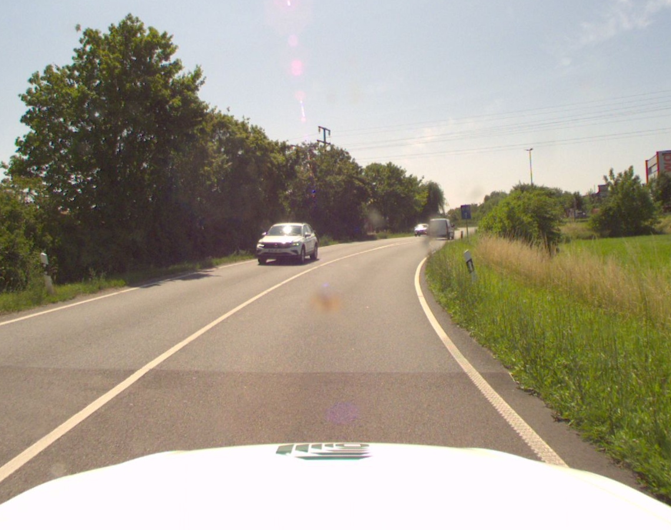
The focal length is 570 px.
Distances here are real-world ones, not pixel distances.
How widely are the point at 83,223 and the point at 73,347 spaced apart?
41.8 feet

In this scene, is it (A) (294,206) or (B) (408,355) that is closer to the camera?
(B) (408,355)

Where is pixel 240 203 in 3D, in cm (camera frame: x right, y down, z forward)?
(-525, -329, 3055)

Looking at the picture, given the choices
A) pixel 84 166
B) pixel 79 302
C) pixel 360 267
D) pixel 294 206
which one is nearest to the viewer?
pixel 79 302

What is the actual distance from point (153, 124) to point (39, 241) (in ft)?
24.3

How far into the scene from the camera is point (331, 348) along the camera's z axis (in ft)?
23.9

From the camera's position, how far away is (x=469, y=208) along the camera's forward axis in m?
35.5

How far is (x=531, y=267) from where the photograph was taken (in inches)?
507

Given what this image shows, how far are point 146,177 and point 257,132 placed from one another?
12.0 meters

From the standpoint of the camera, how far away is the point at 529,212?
96.1 ft

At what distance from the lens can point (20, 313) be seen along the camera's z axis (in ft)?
33.2

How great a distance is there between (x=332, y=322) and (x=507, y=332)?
3255mm

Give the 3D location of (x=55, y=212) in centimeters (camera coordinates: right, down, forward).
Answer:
(-798, -148, 1576)

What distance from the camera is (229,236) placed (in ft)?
96.8

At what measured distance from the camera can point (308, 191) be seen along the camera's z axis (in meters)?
44.1

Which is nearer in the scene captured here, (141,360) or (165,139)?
(141,360)

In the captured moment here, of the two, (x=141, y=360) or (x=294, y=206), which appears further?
(x=294, y=206)

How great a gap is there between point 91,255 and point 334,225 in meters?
34.8

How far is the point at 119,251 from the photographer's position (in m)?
18.6

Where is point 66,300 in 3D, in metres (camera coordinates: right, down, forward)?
(-5.66, 0.71, 11.82)

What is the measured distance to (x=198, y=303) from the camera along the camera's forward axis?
38.1 feet

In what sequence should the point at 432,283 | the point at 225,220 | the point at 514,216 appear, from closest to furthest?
the point at 432,283, the point at 514,216, the point at 225,220

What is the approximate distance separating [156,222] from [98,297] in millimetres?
10231
